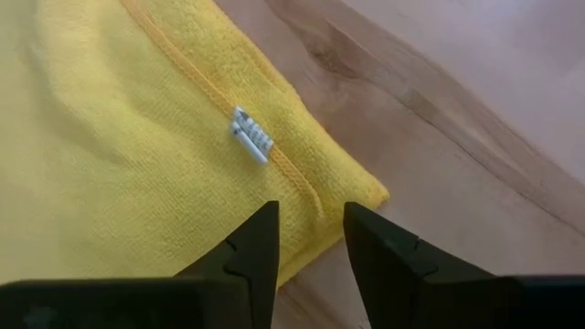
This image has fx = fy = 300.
the small white tag seen at 251,135 major axis length: 0.9 inches
camera range to the small white tag seen at 251,135: 4.6 inches
